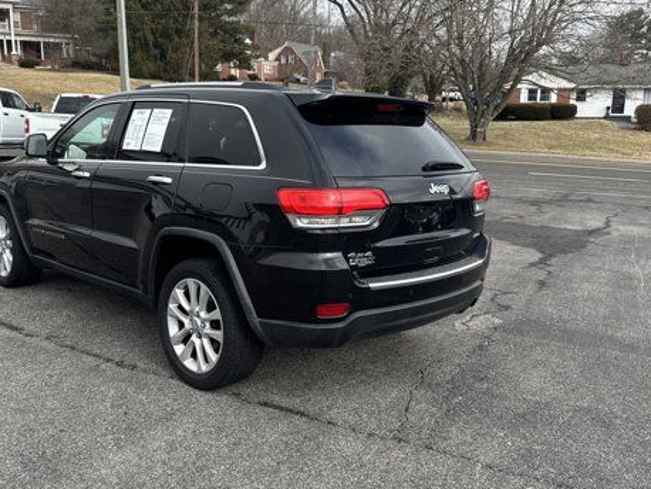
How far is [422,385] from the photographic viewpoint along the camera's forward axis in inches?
165

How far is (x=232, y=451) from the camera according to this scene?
3.32 m

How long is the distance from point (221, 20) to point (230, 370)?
183ft

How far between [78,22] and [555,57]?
49.6 m

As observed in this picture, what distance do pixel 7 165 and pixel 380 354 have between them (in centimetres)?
365

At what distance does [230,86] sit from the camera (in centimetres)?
407

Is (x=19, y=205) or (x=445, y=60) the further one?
(x=445, y=60)

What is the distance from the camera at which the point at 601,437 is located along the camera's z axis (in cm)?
364

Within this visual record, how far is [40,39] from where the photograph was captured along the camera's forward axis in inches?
2641

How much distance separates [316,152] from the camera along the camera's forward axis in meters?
3.58

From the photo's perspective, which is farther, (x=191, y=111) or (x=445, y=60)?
(x=445, y=60)

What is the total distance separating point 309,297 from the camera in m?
3.47

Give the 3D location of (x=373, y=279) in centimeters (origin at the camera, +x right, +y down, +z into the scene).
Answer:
(25, 19, 364)

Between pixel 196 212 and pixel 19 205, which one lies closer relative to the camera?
pixel 196 212

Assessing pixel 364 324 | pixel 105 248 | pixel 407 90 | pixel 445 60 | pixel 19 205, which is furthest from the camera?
pixel 407 90

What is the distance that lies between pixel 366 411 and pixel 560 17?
27.9 meters

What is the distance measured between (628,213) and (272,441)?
404 inches

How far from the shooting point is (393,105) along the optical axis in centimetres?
410

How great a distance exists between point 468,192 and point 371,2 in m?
32.5

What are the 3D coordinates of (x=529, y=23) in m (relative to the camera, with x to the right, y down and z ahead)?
(8.33, -9.06, 27.99)

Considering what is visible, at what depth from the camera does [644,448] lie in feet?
11.6

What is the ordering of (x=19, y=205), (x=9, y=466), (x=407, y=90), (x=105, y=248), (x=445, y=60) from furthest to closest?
(x=407, y=90) > (x=445, y=60) > (x=19, y=205) > (x=105, y=248) > (x=9, y=466)

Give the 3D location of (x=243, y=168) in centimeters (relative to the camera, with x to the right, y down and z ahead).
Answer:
(-46, -42, 372)
